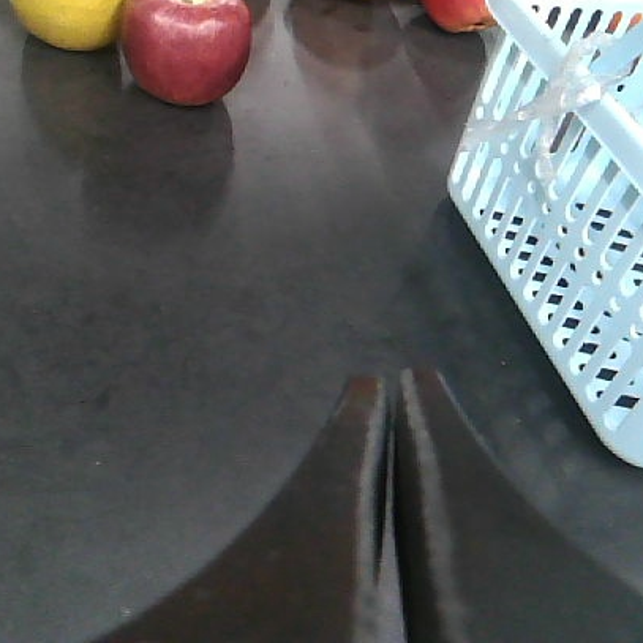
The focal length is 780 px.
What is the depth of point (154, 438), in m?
0.336
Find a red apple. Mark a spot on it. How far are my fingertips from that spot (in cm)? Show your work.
Where the fingertips would meet: at (396, 423), depth ≈ 12.0 cm
Red apple: at (185, 22), depth ≈ 46.6 cm
Forward = object depth - fingertip depth = 46.6 - 12.0 = 34.6 cm
Right of the fingertips ≈ -12.5 cm
Down from the fingertips ≈ -15.2 cm
Distance = √(forward² + right² + down²) = √(34.6² + (-12.5)² + (-15.2)²) = 39.8 cm
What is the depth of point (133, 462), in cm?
32.6
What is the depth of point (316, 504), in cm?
8.0
